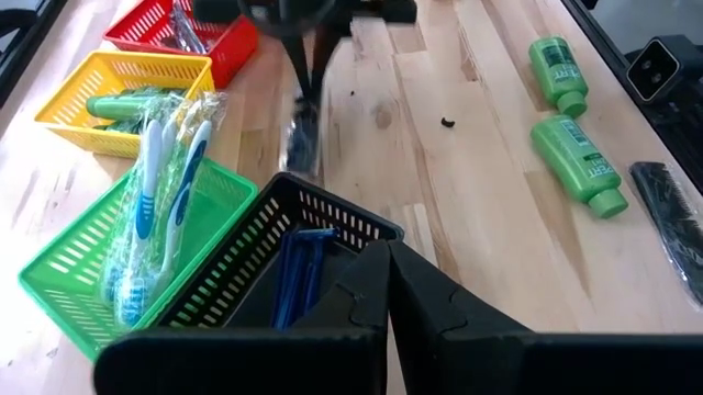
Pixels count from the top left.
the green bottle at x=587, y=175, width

roughly 39 mm

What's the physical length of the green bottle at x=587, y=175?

roughly 103 mm

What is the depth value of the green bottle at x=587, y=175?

roughly 293 mm

